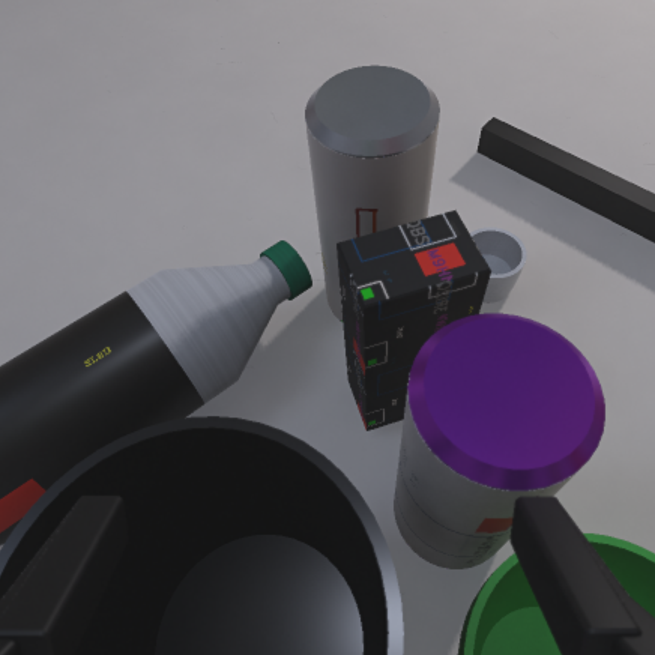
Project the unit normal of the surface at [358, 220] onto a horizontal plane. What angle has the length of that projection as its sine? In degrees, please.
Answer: Around 90 degrees.
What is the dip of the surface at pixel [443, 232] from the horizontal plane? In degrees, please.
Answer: Around 0 degrees.
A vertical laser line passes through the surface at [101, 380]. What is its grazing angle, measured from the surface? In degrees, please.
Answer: Around 61 degrees.
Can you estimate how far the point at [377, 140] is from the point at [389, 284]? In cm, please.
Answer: Around 5.5 centimetres.
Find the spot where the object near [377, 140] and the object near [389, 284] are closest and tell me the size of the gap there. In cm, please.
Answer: Around 2.1 centimetres.
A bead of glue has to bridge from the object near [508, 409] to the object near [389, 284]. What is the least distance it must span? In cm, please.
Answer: Around 2.3 centimetres.
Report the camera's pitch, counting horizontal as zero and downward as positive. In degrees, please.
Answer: Around 58 degrees.
